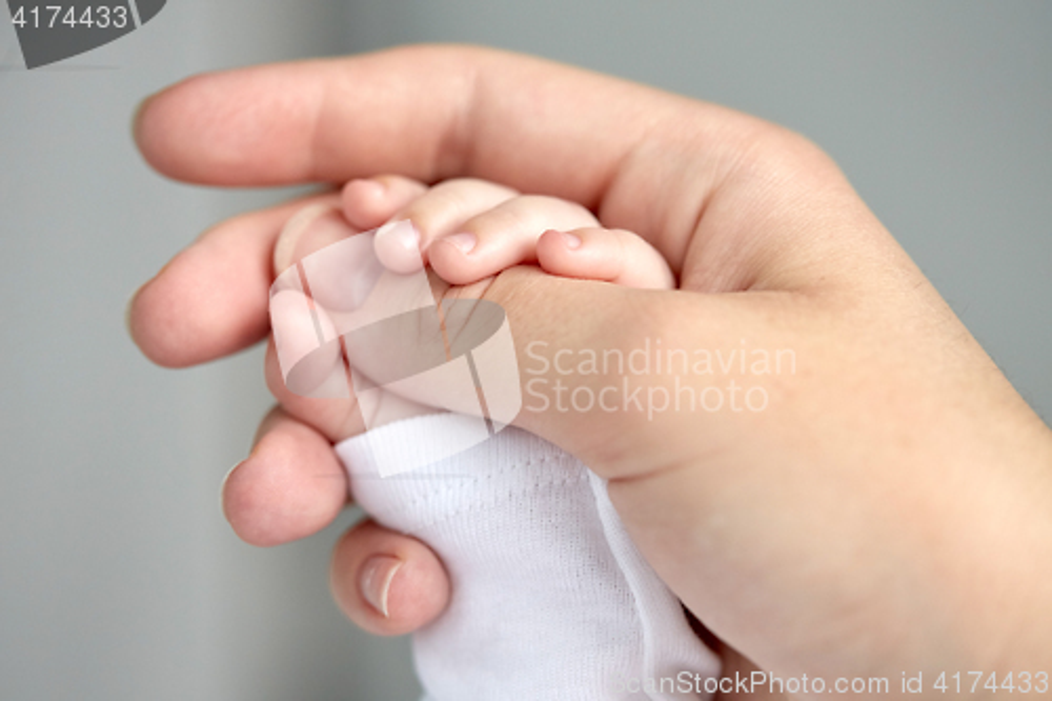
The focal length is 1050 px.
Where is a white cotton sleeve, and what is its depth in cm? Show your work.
Position in the image: (527, 575)
Endpoints: (371, 432), (699, 697)
Apparent size = sqrt((699 - 371)^2 + (697 - 432)^2) = 422 px
Physical size ≈ 6.3 cm
Depth = focal length * physical size / apparent size = 1050 * 6.3 / 422 = 15.7 cm
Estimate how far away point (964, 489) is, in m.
0.122
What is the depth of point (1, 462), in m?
0.184
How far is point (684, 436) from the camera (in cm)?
12.5
